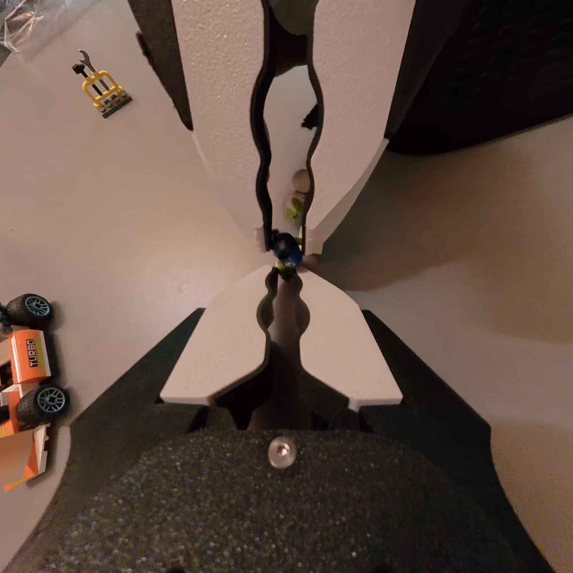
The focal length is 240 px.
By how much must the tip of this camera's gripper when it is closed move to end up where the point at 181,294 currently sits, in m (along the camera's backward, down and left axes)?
(-0.017, 0.015, 0.069)

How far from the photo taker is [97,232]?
18.6 centimetres

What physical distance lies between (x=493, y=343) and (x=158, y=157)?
26.8 centimetres

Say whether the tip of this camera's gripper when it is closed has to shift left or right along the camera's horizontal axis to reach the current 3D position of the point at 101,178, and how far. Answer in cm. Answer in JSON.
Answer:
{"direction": "left", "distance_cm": 15.5}

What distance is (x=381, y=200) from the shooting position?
0.531 ft

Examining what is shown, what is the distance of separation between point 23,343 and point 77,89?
0.264 metres

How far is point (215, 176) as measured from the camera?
9.3 cm

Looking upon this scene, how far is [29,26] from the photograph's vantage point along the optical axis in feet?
0.932

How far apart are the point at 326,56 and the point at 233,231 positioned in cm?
11.5

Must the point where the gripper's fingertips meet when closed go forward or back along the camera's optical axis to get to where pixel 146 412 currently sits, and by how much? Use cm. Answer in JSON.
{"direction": "back", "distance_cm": 8.5}

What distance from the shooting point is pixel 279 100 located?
0.669 feet

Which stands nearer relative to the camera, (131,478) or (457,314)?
(131,478)

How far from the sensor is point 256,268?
0.523ft

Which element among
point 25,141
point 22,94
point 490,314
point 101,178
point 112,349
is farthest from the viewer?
point 22,94

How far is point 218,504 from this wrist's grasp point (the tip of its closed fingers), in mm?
113

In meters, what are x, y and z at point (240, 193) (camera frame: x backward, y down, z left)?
(-0.095, -0.037, 0.018)

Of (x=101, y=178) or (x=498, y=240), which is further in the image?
(x=101, y=178)

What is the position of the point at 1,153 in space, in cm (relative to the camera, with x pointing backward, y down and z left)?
(-23.2, -12.8, 27.5)

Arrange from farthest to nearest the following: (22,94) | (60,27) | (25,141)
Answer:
(60,27)
(22,94)
(25,141)

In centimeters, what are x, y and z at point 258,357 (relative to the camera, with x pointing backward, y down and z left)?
(-7.4, 2.2, 0.8)

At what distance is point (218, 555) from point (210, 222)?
0.557 feet

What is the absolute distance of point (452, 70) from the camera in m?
0.162

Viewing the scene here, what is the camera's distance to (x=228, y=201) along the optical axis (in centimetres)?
9.9

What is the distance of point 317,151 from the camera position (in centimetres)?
8.4

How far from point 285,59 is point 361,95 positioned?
0.059 m

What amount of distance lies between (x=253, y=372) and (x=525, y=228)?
17.8 cm
